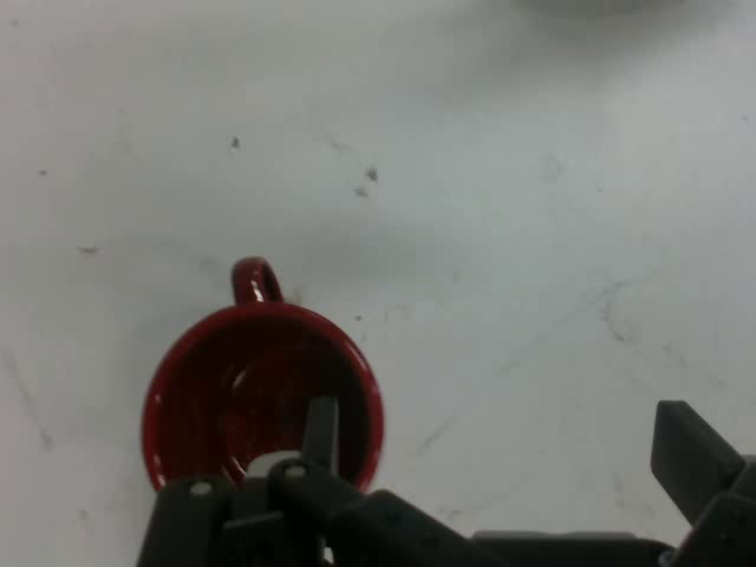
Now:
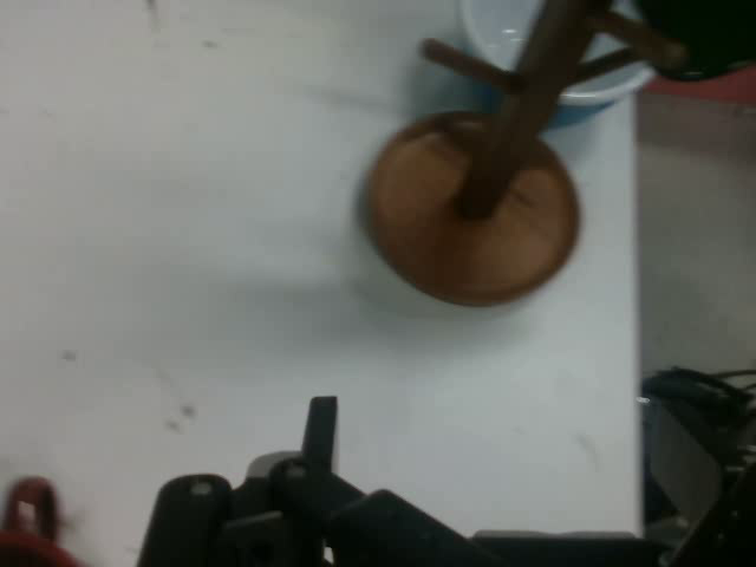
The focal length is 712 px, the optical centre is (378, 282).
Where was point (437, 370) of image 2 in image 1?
[627, 74]
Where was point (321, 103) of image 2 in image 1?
out of view
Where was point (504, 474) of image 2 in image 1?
[726, 171]
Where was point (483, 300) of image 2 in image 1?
out of view
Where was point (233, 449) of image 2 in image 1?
[421, 204]
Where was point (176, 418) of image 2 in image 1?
[355, 185]
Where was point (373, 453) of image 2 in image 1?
[572, 179]
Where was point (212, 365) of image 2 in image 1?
[375, 124]
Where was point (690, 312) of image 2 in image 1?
out of view
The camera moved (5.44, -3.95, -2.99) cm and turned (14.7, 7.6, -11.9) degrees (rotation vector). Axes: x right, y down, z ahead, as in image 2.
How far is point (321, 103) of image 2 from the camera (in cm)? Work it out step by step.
Same point in image 1: out of view, so can't triangulate
Depth by eye ≈ 52.9 cm
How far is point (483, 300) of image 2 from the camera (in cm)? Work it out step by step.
Same point in image 1: out of view, so can't triangulate
Depth by eye ≈ 46.4 cm
